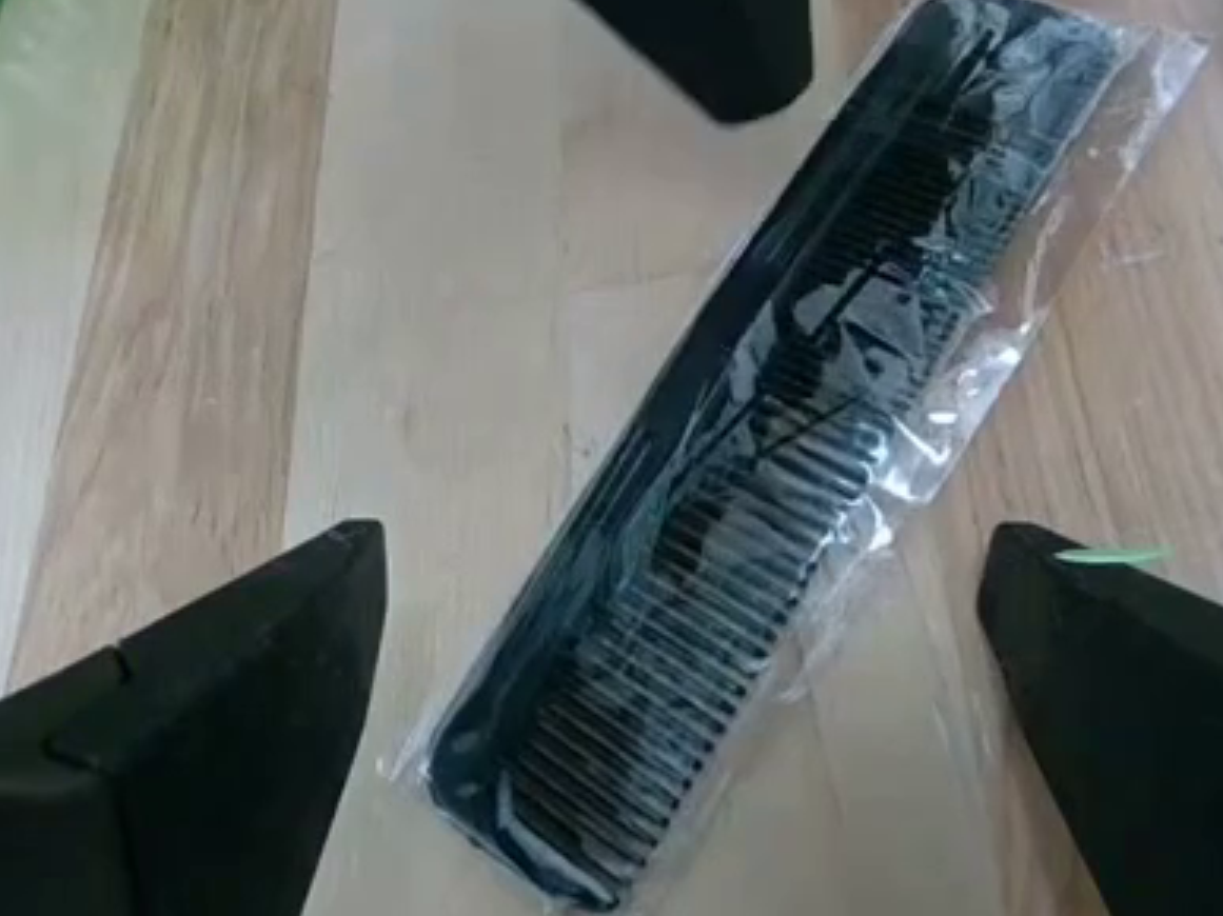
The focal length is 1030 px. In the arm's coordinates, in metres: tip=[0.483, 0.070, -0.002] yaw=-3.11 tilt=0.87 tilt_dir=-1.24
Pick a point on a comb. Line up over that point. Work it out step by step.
Comb: at (801, 434)
Where the gripper would land: (724, 597)
Offset right in the picture ≈ 0.011 m
Offset up in the picture ≈ 0.020 m
Picture right, in the arm's axes = (cos(yaw), sin(yaw)) = (cos(-3.11), sin(-3.11)) = (-1.000, -0.032)
Picture up, in the arm's axes = (-sin(yaw), cos(yaw)) = (0.032, -1.000)
Move = offset right · picture right + offset up · picture up = 0.011 · (-1.000, -0.032) + 0.020 · (0.032, -1.000) = (-0.010, -0.020) m
Target = tip + move = (0.483, 0.070) + (-0.010, -0.020) = (0.473, 0.050) m
Length of the move = √((-0.010)² + (-0.020)²) = 0.022 m
Lined up to begin with (within 0.02 m)? 0.022 ≥ 0.02, so no
